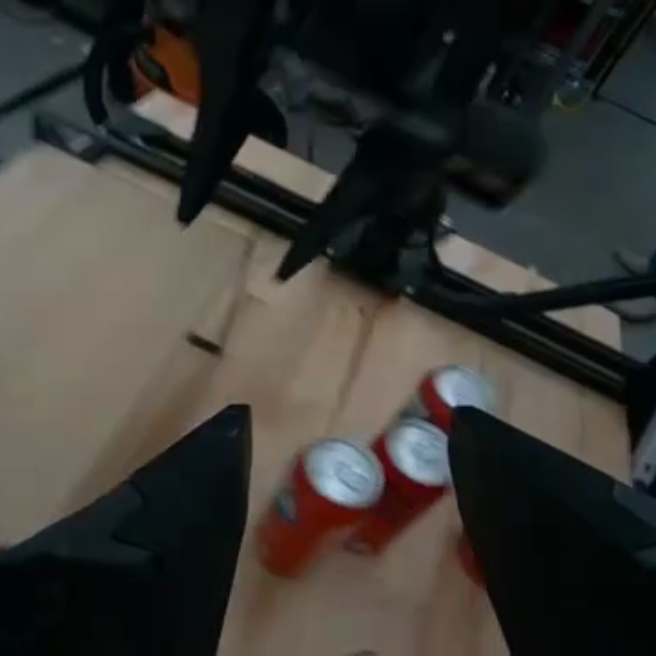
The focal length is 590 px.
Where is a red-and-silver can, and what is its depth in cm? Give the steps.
Position in the image: (330, 491)
Edge pixels: (288, 478), (340, 531)
Size in the image = √((340 − 288)² + (531 − 478)²) = 74 px
Physical size ≈ 4.9 cm
Distance = focal length × physical size / size in the image = 590 × 4.9 / 74 = 39.1 cm
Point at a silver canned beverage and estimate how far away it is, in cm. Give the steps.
Position in the image: (452, 389)
Edge pixels: (399, 416), (489, 381)
Size in the image = √((489 − 399)² + (416 − 381)²) = 97 px
Physical size ≈ 8.1 cm
Distance = focal length × physical size / size in the image = 590 × 8.1 / 97 = 49.3 cm
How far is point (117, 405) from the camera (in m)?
0.353
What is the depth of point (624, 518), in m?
0.065
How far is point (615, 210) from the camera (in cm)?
315.6
